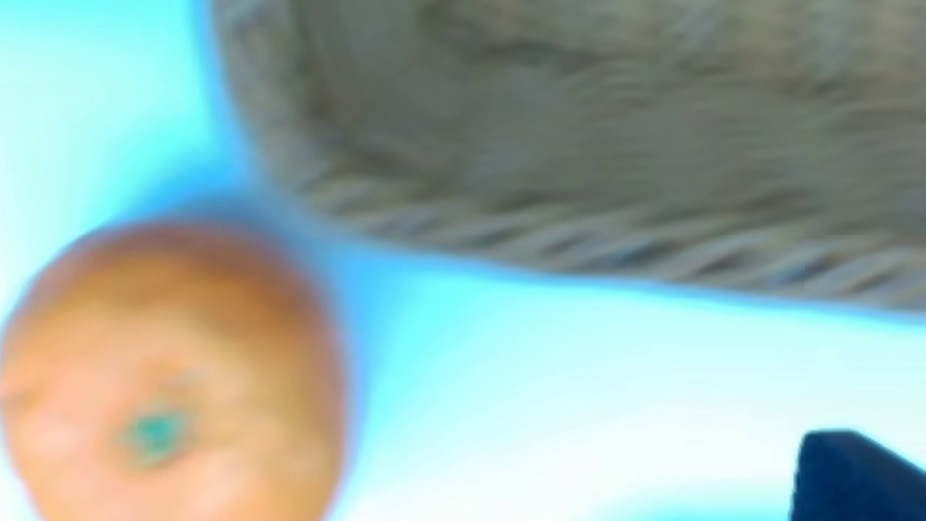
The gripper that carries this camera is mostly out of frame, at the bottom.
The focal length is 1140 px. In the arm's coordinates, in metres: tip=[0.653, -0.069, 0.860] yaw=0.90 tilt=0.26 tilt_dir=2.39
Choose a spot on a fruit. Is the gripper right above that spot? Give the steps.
Fruit: pixel (171, 393)
Where the gripper would land: (329, 295)
Offset right in the picture ≈ -0.028 m
Offset up in the picture ≈ -0.012 m
Picture right, in the arm's axes = (cos(yaw), sin(yaw)) = (cos(0.90), sin(0.90)) = (0.622, 0.783)
Picture up, in the arm's axes = (-sin(yaw), cos(yaw)) = (-0.783, 0.622)
Move = offset right × picture right + offset up × picture up = -0.028 × (0.622, 0.783) + (-0.012) × (-0.783, 0.622) = (-0.008, -0.029) m
Goal = tip + move = (0.653, -0.069) + (-0.008, -0.029) = (0.645, -0.098) m
Distance to move = √((-0.008)² + (-0.029)²) = 0.030 m
Lined up (within 0.02 m)? 0.030 ≥ 0.02, so no
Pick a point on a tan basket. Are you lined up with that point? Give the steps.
Tan basket: pixel (561, 10)
Where the gripper would land: (329, 295)
Offset right in the picture ≈ 0.048 m
Offset up in the picture ≈ 0.055 m
Picture right, in the arm's axes = (cos(yaw), sin(yaw)) = (cos(0.90), sin(0.90)) = (0.622, 0.783)
Picture up, in the arm's axes = (-sin(yaw), cos(yaw)) = (-0.783, 0.622)
Move = offset right × picture right + offset up × picture up = 0.048 × (0.622, 0.783) + 0.055 × (-0.783, 0.622) = (-0.013, 0.072) m
Goal = tip + move = (0.653, -0.069) + (-0.013, 0.072) = (0.640, 0.003) m
Distance to move = √((-0.013)² + 0.072²) = 0.073 m
Lined up (within 0.02 m)? 0.073 ≥ 0.02, so no
